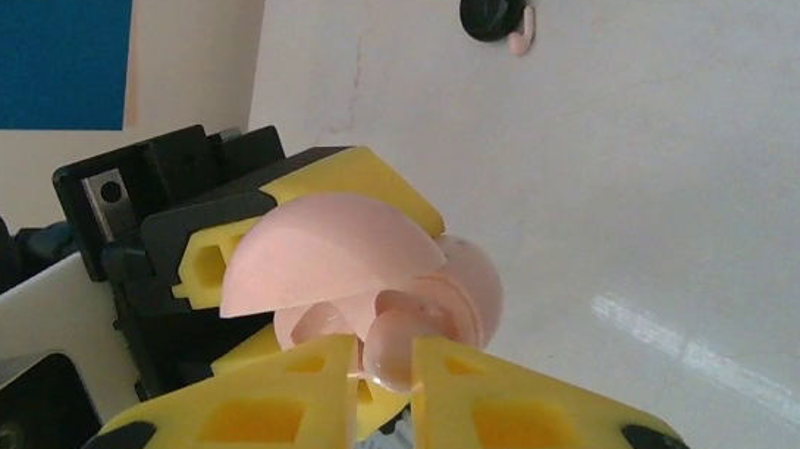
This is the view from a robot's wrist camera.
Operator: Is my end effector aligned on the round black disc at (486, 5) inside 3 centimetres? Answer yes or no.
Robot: No
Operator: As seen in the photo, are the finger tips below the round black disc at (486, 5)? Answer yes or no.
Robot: Yes
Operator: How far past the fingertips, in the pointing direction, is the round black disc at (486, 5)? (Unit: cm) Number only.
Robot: 32.2
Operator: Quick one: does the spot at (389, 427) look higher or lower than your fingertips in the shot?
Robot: Lower
